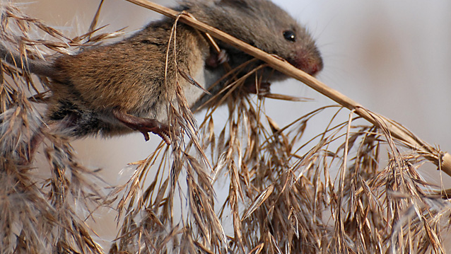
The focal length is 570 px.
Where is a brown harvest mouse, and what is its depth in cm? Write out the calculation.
Pixel: (145, 72)
Edge pixels: (1, 58), (312, 38)
Size in pixels = √((312 − 1)² + (58 − 38)²) = 312 px
True size ≈ 6.6 cm
Depth = focal length × true size ÷ size in pixels = 570 × 6.6 ÷ 312 = 12.1 cm
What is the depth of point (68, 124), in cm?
11.5
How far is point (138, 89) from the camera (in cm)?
11.7
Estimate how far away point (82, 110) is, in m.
0.12
